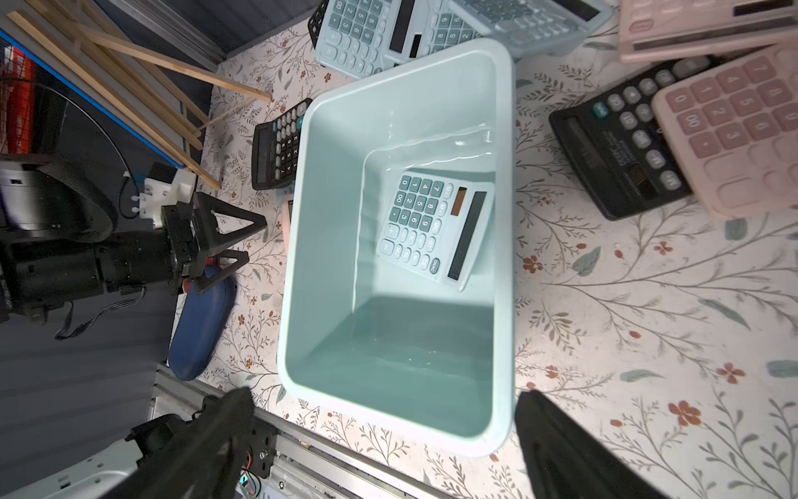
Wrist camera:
If the photo were a map with north at the top, would the pink calculator at 666,28 be north of the black calculator at 608,132?
1. yes
2. no
Answer:
1
Which side of the gripper, right or left, faces toward the black calculator at 608,132 in the camera image?
1. left
2. right
Answer:
2
